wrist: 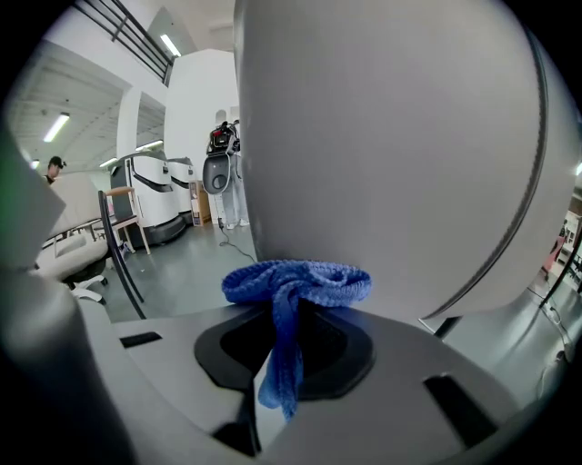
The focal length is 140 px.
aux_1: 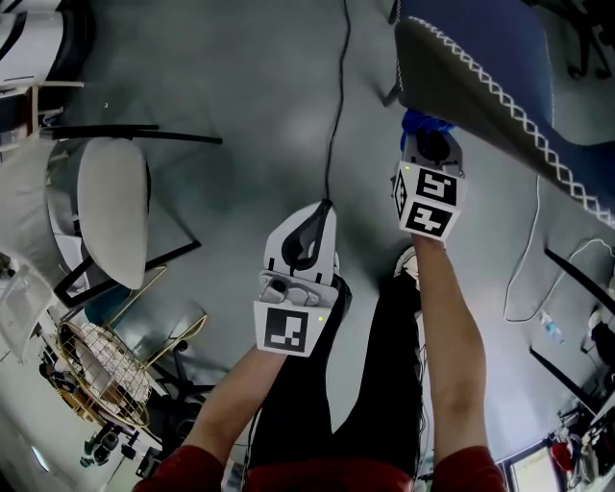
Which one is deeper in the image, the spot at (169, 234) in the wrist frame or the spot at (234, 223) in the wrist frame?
That would be the spot at (234, 223) in the wrist frame.
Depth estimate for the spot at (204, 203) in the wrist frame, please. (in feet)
Estimated at 5.8 feet.
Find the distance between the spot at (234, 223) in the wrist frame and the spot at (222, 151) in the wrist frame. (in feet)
2.9 feet or so.
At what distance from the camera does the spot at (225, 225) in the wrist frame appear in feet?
5.4 feet from the camera.
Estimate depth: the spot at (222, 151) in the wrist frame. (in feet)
4.0 feet.
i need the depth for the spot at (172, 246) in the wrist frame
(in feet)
It's roughly 3.8 feet from the lens.
